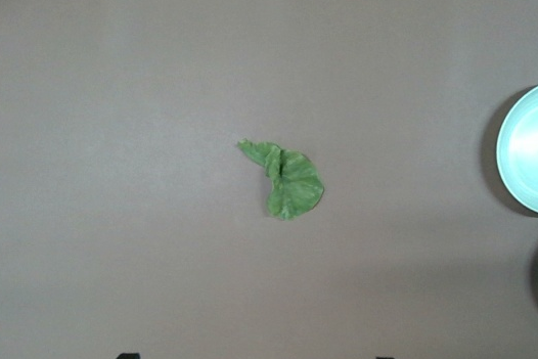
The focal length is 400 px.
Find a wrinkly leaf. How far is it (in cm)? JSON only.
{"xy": [297, 188], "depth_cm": 60.9}
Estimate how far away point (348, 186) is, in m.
0.616
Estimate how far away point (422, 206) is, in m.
0.614
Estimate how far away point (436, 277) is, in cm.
62.5
